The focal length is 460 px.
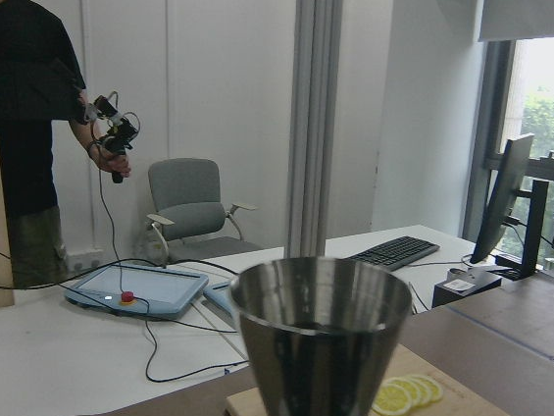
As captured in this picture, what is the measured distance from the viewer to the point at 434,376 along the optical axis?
693 mm

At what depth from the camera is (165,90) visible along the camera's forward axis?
246.2 cm

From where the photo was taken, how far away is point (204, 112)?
262.9 centimetres

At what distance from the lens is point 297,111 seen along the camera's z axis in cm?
63.8

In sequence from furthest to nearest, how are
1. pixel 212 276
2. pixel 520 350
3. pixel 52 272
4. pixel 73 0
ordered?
pixel 73 0
pixel 52 272
pixel 212 276
pixel 520 350

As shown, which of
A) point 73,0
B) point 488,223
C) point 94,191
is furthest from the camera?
point 94,191

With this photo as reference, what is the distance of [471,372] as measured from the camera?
742mm

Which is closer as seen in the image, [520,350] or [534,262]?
[520,350]

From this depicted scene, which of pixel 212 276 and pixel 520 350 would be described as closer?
pixel 520 350

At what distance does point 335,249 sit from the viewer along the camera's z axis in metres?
1.572

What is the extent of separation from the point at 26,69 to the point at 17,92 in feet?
0.177

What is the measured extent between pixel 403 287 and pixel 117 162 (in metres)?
1.144

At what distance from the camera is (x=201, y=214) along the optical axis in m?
2.501

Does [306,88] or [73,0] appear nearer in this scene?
[306,88]

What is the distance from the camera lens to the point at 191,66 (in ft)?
8.264

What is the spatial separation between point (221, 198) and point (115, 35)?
3.546 feet

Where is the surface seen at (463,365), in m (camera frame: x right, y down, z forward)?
(0.310, 0.262, 0.759)

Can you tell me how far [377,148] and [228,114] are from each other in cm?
90.1

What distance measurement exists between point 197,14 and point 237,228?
1.197 m

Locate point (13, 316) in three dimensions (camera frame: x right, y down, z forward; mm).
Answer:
(-585, 241, 1013)

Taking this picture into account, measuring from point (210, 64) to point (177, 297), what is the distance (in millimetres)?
1818

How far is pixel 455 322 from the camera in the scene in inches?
35.71

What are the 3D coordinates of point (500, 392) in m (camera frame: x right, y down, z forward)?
(0.341, 0.282, 0.694)
